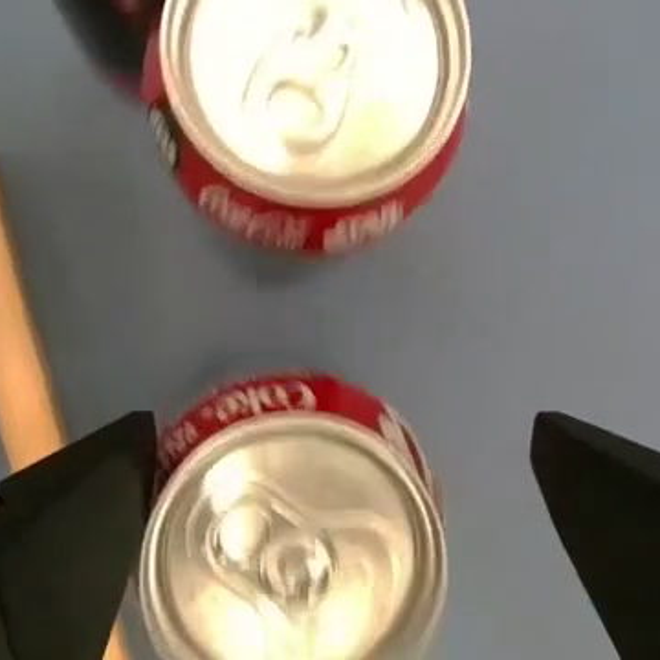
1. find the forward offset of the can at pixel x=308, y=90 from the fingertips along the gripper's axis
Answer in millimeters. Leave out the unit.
16
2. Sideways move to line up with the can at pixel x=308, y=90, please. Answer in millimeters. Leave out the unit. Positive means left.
7
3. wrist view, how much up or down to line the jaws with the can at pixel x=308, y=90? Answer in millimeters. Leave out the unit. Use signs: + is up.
60
